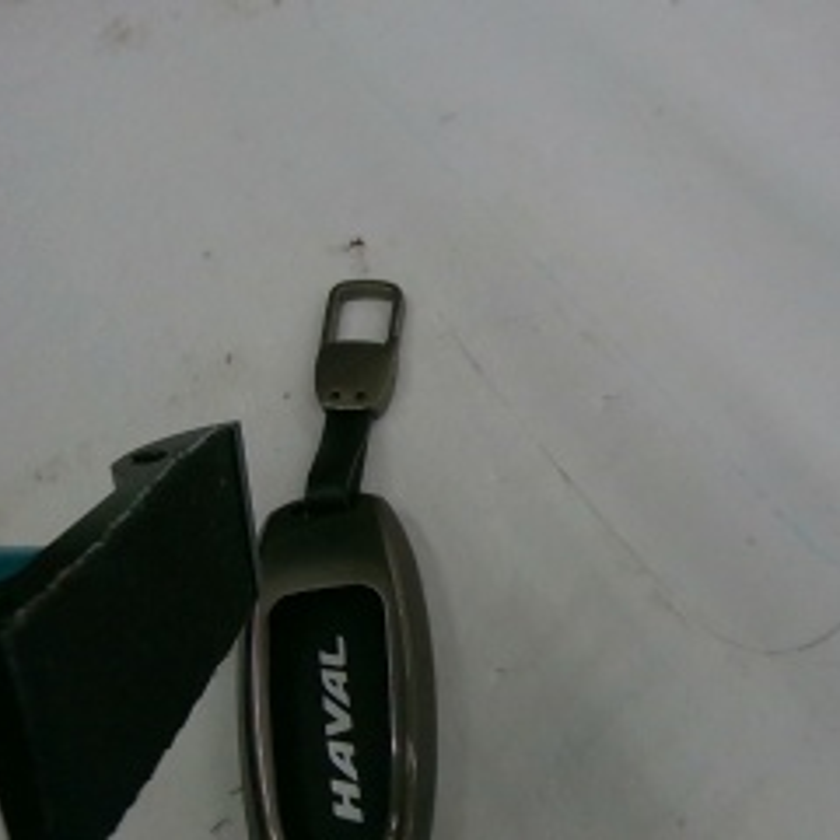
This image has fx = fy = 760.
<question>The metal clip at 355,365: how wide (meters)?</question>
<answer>0.020 meters.</answer>
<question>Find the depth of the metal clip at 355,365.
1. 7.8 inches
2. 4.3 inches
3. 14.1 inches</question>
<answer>1.</answer>
